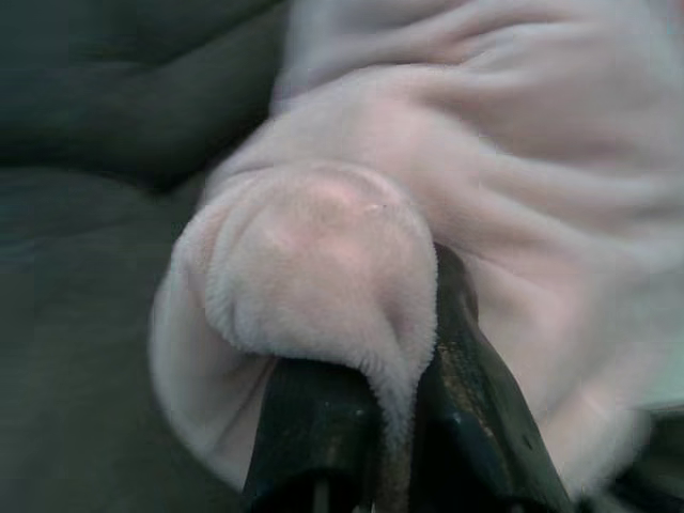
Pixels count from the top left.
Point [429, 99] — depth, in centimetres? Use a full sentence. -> The estimated depth of point [429, 99] from the camera is 10.0 centimetres.
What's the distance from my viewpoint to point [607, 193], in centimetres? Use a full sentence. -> In this image, the depth of point [607, 193] is roughly 10.3 centimetres.
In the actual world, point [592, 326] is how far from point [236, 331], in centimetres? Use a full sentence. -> The straight-line distance between point [592, 326] and point [236, 331] is 8.1 centimetres.
